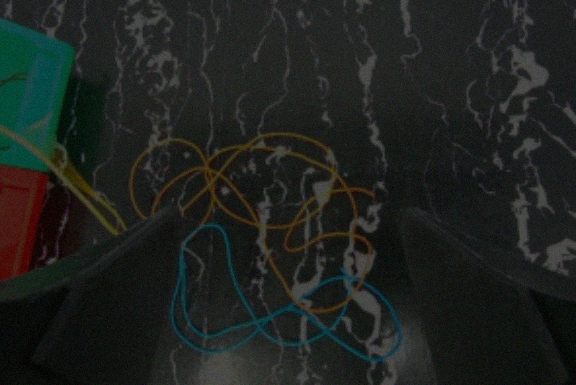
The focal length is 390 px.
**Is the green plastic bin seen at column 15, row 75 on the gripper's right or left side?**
left

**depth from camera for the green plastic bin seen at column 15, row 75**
Around 383 mm.

